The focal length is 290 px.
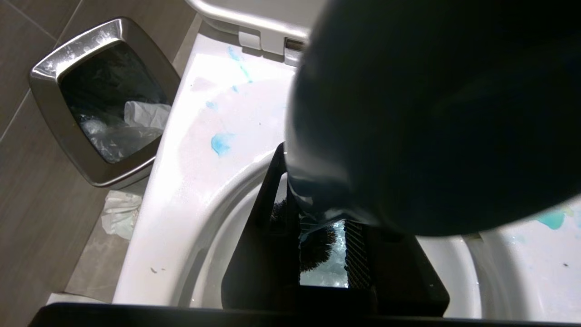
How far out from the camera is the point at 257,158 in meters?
0.26

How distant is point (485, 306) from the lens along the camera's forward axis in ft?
0.93

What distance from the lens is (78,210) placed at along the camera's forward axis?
2.005ft

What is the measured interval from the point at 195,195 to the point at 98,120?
0.30m

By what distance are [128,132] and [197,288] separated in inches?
11.00

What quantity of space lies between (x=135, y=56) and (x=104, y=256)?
0.47m

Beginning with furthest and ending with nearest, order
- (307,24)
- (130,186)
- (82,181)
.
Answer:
1. (82,181)
2. (130,186)
3. (307,24)

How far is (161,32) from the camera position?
27.09 inches

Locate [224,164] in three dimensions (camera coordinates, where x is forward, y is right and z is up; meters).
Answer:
(0.259, -0.060, -0.003)

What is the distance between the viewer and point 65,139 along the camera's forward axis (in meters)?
0.40

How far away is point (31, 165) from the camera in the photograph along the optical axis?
0.48 meters

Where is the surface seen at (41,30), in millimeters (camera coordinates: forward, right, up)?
(435, -376, 194)

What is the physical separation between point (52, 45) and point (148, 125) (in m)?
0.18

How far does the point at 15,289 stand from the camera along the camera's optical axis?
521 mm

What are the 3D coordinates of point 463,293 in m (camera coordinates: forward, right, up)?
(0.307, 0.184, -0.142)

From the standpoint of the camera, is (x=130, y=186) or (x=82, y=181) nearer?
(x=130, y=186)

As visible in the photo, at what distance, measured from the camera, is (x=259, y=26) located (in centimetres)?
23.5

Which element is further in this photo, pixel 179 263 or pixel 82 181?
pixel 82 181

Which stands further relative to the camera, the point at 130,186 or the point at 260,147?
the point at 130,186

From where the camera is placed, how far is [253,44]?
0.26m

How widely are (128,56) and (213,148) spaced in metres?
0.32

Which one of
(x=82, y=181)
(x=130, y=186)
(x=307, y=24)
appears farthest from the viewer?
(x=82, y=181)

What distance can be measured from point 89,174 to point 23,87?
0.19 m
